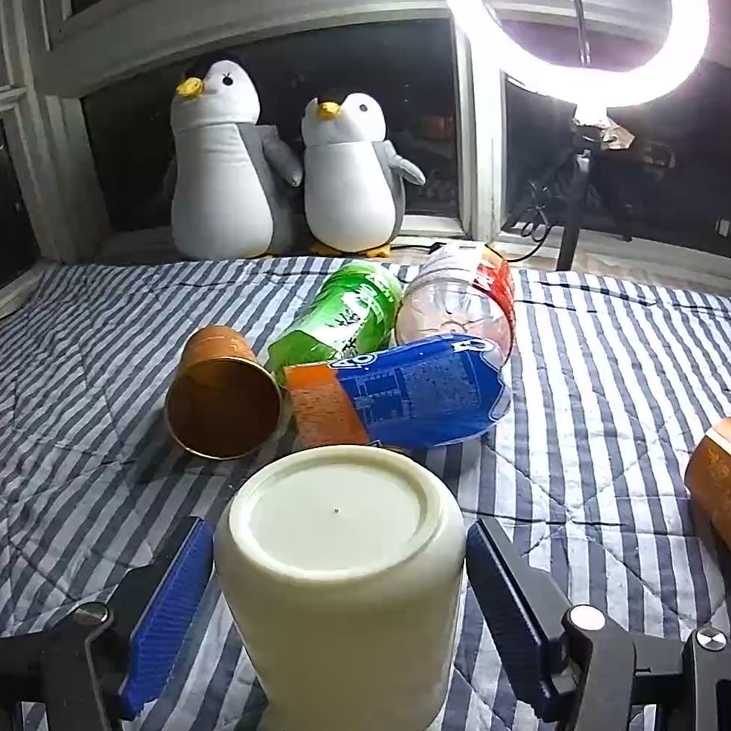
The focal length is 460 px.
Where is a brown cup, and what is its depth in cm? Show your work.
Pixel: (221, 400)
Endpoints: (174, 377), (279, 415)
Size in the image = √((279 − 174)² + (415 − 377)²) = 112 px
Real size ≈ 7.4 cm
Distance from the camera = focal length × real size ÷ size in the image = 460 × 7.4 ÷ 112 = 30.4 cm
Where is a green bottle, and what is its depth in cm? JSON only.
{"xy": [349, 319], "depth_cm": 30.9}
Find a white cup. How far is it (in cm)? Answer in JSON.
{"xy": [341, 544], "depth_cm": 10.5}
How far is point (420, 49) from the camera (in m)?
0.46
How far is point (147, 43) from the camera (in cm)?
47.0
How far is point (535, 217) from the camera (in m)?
0.49
